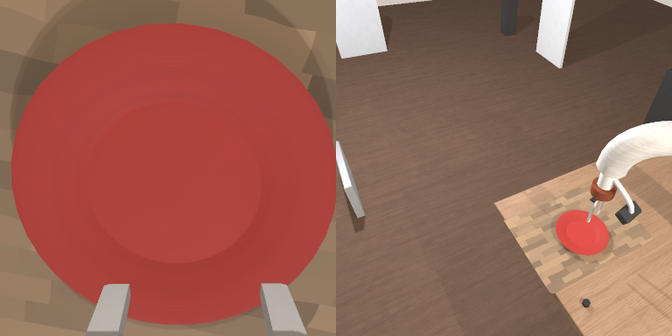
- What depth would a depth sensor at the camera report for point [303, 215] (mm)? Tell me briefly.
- 230 millimetres.
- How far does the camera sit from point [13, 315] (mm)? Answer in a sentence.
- The depth is 287 millimetres.
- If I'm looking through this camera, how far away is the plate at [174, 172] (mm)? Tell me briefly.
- Maybe 237 millimetres.
